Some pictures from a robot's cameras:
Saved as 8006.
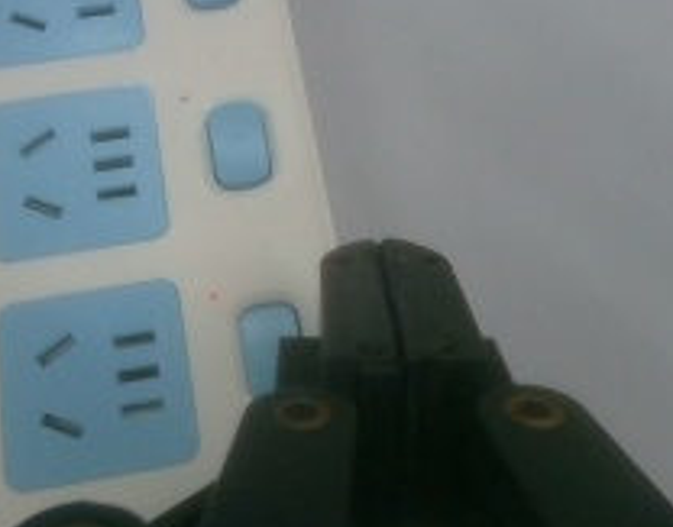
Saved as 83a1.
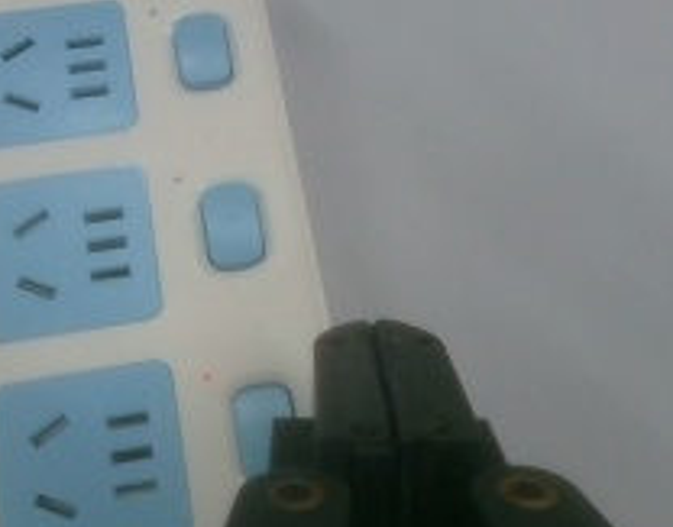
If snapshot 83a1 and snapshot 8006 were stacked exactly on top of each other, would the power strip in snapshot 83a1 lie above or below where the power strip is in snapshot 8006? below
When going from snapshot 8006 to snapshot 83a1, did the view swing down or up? up
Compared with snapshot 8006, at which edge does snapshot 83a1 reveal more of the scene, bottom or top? top
